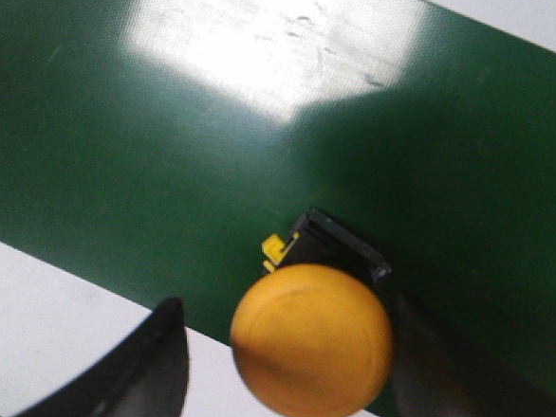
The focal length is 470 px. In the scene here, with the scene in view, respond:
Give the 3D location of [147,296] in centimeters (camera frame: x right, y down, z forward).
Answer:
(-5.3, 3.6, 19.2)

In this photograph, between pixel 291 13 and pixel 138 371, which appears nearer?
pixel 138 371

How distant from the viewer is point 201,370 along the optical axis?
27.2 cm

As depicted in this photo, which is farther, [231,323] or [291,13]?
[231,323]

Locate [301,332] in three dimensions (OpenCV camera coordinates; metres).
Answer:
(0.005, 0.029, 0.109)

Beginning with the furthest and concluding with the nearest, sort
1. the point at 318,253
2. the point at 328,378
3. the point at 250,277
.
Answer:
the point at 250,277 → the point at 318,253 → the point at 328,378

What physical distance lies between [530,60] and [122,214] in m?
0.159

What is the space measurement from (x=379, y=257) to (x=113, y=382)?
0.117 meters

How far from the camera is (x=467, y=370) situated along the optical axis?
3.08 inches

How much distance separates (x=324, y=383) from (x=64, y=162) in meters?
0.136

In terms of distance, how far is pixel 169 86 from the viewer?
176 mm

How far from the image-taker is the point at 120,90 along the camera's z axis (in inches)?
7.04

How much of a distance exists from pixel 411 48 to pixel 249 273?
0.335ft

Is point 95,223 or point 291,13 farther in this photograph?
point 95,223

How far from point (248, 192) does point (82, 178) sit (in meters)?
0.067

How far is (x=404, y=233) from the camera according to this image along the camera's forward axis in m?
0.174

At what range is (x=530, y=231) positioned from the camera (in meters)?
0.167

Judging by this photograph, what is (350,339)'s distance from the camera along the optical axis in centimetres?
10.7

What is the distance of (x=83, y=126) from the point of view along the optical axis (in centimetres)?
18.3

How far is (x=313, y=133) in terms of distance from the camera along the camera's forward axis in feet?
0.564

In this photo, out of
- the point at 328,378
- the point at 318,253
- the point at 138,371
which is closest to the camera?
the point at 138,371

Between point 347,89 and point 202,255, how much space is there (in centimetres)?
8.4

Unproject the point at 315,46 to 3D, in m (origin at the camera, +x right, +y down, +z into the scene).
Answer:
(0.013, -0.058, 0.167)
